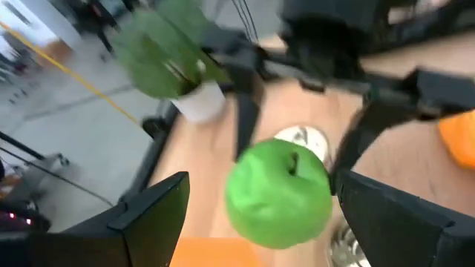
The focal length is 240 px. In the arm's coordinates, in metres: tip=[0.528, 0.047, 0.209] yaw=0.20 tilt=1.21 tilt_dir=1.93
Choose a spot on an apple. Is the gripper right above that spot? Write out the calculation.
Apple: at (278, 193)
Where the gripper would land: (288, 223)
Error right in the picture ~ -0.001 m
Error up in the picture ~ 0.012 m
Picture right, in the arm's axes = (cos(yaw), sin(yaw)) = (cos(0.20), sin(0.20)) = (0.980, 0.199)
Picture up, in the arm's axes = (-sin(yaw), cos(yaw)) = (-0.199, 0.980)
Move = error right * picture right + error up * picture up = -0.001 * (0.980, 0.199) + 0.012 * (-0.199, 0.980) = (-0.003, 0.012) m
Target = tip + move = (0.528, 0.047) + (-0.003, 0.012) = (0.525, 0.059) m
Distance to move = sqrt((-0.003)**2 + 0.012**2) = 0.012 m
Lined up (within 0.02 m)? 0.012 < 0.02, so yes
